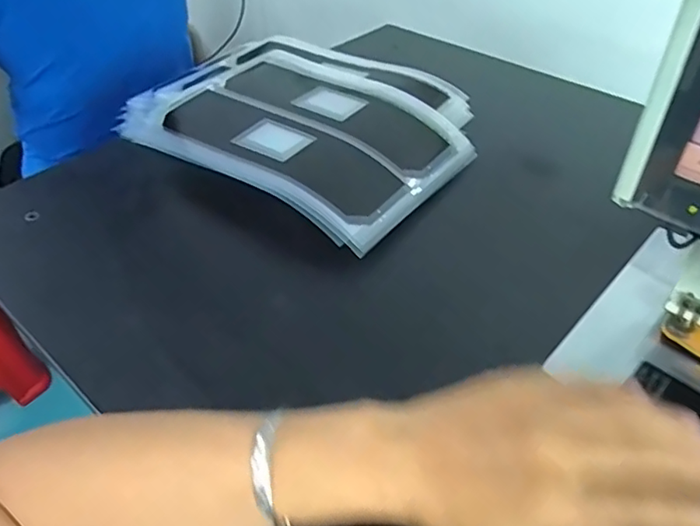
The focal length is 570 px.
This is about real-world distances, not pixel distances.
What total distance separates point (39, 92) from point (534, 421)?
2.667 ft

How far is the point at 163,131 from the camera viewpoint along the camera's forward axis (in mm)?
590

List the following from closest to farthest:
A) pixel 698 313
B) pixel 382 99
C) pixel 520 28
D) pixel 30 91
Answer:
1. pixel 698 313
2. pixel 382 99
3. pixel 30 91
4. pixel 520 28

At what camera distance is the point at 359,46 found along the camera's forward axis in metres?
0.86

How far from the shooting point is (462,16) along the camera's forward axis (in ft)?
6.90

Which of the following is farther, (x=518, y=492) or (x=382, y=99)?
(x=382, y=99)

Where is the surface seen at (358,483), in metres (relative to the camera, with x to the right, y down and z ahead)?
(0.004, 0.110, 0.284)

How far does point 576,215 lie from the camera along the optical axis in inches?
24.43

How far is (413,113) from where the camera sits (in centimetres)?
59.4

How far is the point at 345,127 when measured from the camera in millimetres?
577

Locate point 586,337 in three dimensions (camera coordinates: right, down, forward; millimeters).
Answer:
(179, 56, 428)

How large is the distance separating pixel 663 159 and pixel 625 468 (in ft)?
0.52

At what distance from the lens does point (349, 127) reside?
57.8cm

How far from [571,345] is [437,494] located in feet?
0.65

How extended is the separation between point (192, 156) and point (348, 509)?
0.41 m

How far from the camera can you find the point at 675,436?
0.904 feet

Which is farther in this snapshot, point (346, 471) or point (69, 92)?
point (69, 92)

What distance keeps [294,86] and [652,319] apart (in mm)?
416

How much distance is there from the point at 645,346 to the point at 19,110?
34.24 inches

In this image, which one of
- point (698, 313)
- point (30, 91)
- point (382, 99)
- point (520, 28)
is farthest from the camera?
point (520, 28)

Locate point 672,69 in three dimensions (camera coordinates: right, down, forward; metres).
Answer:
(0.155, -0.093, 0.272)

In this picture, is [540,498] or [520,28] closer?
[540,498]

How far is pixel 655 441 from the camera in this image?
0.888ft
